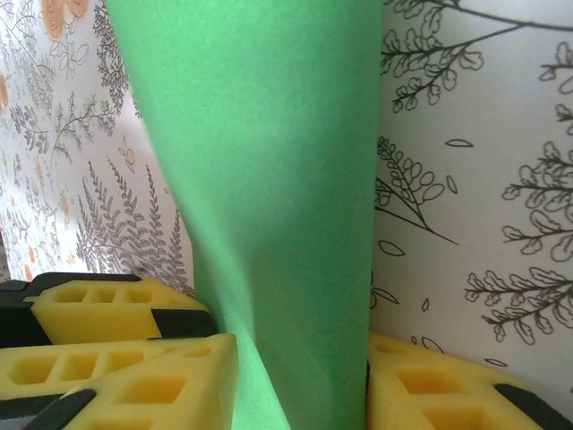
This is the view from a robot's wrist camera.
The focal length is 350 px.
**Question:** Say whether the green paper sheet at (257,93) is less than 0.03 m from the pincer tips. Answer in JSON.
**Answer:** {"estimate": false}

